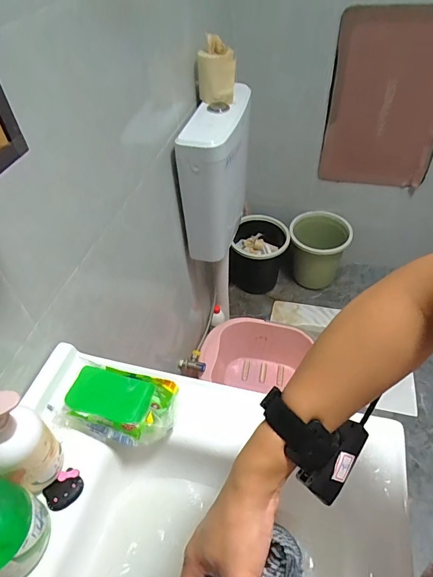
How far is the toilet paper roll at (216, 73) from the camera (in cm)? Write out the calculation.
Endpoints: (214, 34), (214, 103)
Real size ≈ 17.7 cm
Size in pixels = 103 − 34 = 69 px
Focal length ≈ 390 px
Distance = focal length × real size / size in pixels = 390 × 17.7 / 69 = 100.0 cm
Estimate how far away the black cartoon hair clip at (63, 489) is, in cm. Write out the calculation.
Endpoints: (79, 472), (47, 506)
Real size ≈ 5.3 cm
Size in pixels = √((79 − 47)² + (506 − 472)²) = 47 px
Distance = focal length × real size / size in pixels = 390 × 5.3 / 47 = 44.0 cm
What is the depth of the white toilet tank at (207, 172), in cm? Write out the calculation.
Endpoints: (236, 83), (225, 255)
Real size ≈ 48.2 cm
Size in pixels = √((236 − 225)² + (255 − 83)²) = 172 px
Distance = focal length × real size / size in pixels = 390 × 48.2 / 172 = 109.3 cm
